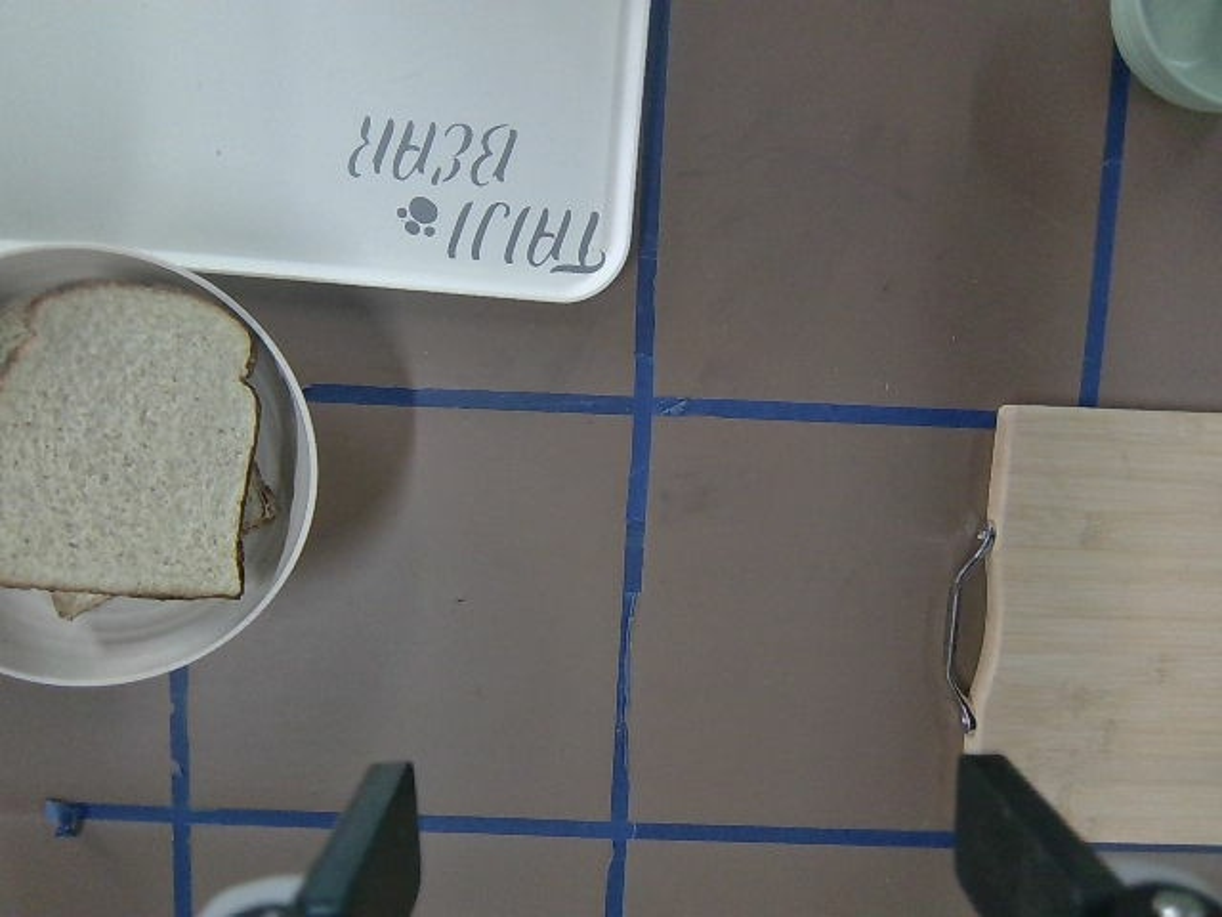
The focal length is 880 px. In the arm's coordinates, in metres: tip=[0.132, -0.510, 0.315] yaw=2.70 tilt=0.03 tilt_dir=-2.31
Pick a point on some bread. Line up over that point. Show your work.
Bread: pixel (128, 405)
Spot straight below the gripper: (634, 527)
Offset right in the picture ≈ -0.227 m
Offset up in the picture ≈ 0.070 m
Picture right, in the arm's axes = (cos(yaw), sin(yaw)) = (cos(2.70), sin(2.70)) = (-0.904, 0.427)
Picture up, in the arm's axes = (-sin(yaw), cos(yaw)) = (-0.427, -0.904)
Move = offset right × picture right + offset up × picture up = -0.227 × (-0.904, 0.427) + 0.070 × (-0.427, -0.904) = (0.175, -0.160) m
Target = tip + move = (0.132, -0.510) + (0.175, -0.160) = (0.307, -0.670) m
Length of the move = √(0.175² + (-0.160)²) = 0.237 m
Lined up already (within 0.02 m)? 0.237 ≥ 0.02, so no
